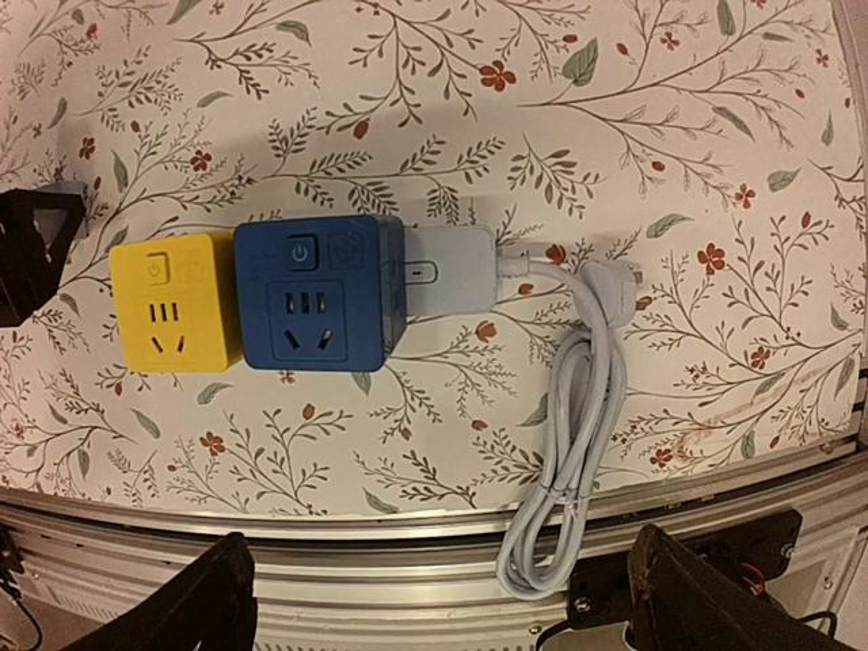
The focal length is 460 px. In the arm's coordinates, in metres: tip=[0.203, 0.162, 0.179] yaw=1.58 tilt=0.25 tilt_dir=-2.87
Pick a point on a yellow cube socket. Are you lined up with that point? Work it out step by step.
Yellow cube socket: at (166, 319)
Spot straight below the gripper: (458, 357)
Gap right in the image ≈ -0.122 m
Gap up in the image ≈ 0.040 m
Image right, in the arm's axes = (cos(yaw), sin(yaw)) = (cos(1.58), sin(1.58)) = (-0.009, 1.000)
Image up, in the arm's axes = (-sin(yaw), cos(yaw)) = (-1.000, -0.009)
Move = gap right × image right + gap up × image up = -0.122 × (-0.009, 1.000) + 0.040 × (-1.000, -0.009) = (-0.039, -0.122) m
New position = tip + move = (0.203, 0.162) + (-0.039, -0.122) = (0.164, 0.040) m
Length of the move = √((-0.039)² + (-0.122)²) = 0.128 m
Lined up (within 0.02 m)? 0.128 ≥ 0.02, so no
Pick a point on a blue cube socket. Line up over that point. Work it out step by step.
Blue cube socket: at (319, 309)
Spot straight below the gripper: (458, 357)
Gap right in the image ≈ -0.049 m
Gap up in the image ≈ 0.042 m
Image right, in the arm's axes = (cos(yaw), sin(yaw)) = (cos(1.58), sin(1.58)) = (-0.009, 1.000)
Image up, in the arm's axes = (-sin(yaw), cos(yaw)) = (-1.000, -0.009)
Move = gap right × image right + gap up × image up = -0.049 × (-0.009, 1.000) + 0.042 × (-1.000, -0.009) = (-0.042, -0.049) m
New position = tip + move = (0.203, 0.162) + (-0.042, -0.049) = (0.161, 0.113) m
Length of the move = √((-0.042)² + (-0.049)²) = 0.065 m
Lined up before moving (within 0.02 m)? 0.065 ≥ 0.02, so no
